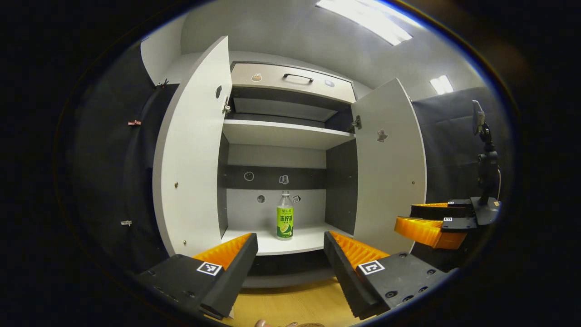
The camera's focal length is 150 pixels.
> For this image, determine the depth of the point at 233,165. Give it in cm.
About 62.6 centimetres.
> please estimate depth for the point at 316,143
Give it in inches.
About 25.2 inches.
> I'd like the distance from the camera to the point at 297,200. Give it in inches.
About 27.1 inches.
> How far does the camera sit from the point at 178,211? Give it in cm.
About 15.1 centimetres.
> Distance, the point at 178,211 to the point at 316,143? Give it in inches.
About 23.3 inches.
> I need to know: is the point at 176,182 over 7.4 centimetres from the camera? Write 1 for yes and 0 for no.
1
